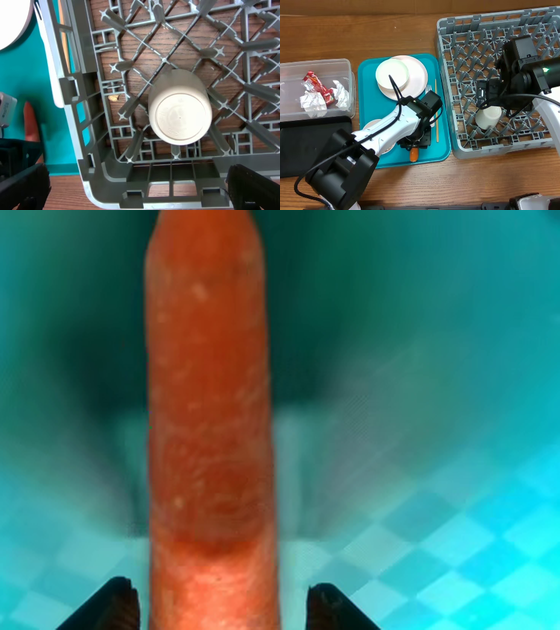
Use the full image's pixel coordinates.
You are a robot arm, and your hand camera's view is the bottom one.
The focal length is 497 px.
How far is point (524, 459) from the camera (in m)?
0.094
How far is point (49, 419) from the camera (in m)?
0.089
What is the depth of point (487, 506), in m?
0.101
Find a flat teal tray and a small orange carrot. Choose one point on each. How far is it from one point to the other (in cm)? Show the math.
Flat teal tray: at (451, 320), depth: about 7.9 cm
Small orange carrot: at (210, 426), depth: about 7.3 cm
Gap across the image: about 4.2 cm
Depth gap = 7.9 - 7.3 = 0.6 cm
Straight-line distance = sqrt(gap across the image^2 + depth gap^2) = sqrt(4.2^2 + 0.6^2) = 4.2 cm
